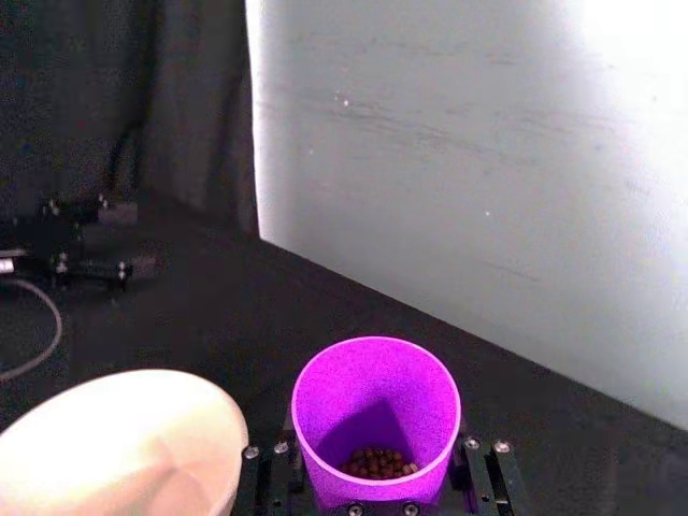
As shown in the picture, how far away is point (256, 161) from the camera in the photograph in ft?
3.383

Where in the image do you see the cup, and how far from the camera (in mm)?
(376,413), 170 mm

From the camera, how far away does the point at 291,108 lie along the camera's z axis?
0.930m

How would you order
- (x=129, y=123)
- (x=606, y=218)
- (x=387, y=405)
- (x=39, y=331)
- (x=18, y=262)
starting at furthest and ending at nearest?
(x=129, y=123) → (x=606, y=218) → (x=39, y=331) → (x=18, y=262) → (x=387, y=405)

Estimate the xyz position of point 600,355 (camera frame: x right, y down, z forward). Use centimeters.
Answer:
(42.2, 15.9, 68.9)

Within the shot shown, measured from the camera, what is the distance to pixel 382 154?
82.1cm

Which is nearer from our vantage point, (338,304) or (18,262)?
(18,262)

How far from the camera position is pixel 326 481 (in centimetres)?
12.8

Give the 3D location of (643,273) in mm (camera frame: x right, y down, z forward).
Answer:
(438, 22, 612)

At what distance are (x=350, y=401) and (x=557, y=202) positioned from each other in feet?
1.983

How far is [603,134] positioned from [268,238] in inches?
30.90

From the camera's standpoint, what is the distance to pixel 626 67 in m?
0.549

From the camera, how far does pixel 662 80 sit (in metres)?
0.531

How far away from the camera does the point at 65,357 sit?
40.6 cm

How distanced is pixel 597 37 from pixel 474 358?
0.464m

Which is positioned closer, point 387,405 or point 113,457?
point 387,405

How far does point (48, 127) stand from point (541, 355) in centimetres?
95.3

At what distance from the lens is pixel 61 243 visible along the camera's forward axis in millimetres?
353
